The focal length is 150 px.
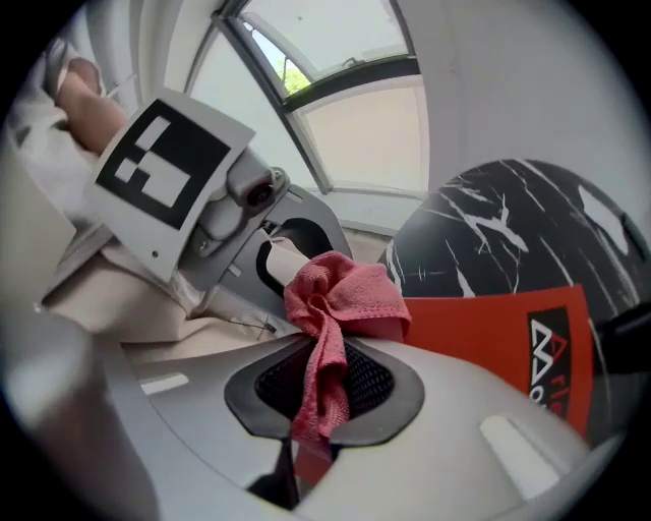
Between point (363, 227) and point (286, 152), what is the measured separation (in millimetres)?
945

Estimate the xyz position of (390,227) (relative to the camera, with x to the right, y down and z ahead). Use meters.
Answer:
(0.420, -0.186, 0.994)

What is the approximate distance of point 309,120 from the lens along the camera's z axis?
0.869 m

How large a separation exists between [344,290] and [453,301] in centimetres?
8.3

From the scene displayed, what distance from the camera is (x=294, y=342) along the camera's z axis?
0.280 ft

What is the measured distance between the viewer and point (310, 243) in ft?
0.486

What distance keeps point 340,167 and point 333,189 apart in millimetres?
261

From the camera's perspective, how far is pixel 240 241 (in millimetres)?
94

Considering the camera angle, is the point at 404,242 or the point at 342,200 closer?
the point at 404,242

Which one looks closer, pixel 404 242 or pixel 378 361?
pixel 378 361

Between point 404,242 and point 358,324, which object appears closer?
point 358,324

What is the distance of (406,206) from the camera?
1007 mm

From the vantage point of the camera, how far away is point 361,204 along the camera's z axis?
46.64 inches

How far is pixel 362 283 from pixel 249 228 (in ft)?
0.283

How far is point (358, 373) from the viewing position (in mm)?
74

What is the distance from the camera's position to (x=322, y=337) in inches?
3.47

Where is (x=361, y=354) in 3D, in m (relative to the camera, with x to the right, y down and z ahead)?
(0.018, 0.054, 0.075)
